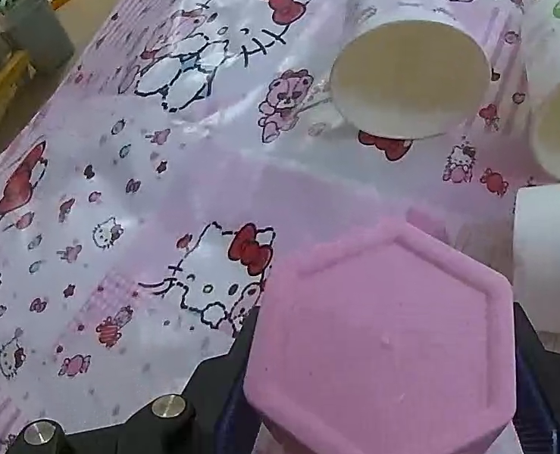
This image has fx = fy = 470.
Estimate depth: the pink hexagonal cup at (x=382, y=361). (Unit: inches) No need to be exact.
~3 inches
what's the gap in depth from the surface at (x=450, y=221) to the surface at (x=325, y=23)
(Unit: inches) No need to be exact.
~3 inches
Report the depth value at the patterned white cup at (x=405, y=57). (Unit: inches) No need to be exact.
~7 inches
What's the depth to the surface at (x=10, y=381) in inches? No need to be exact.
~7 inches
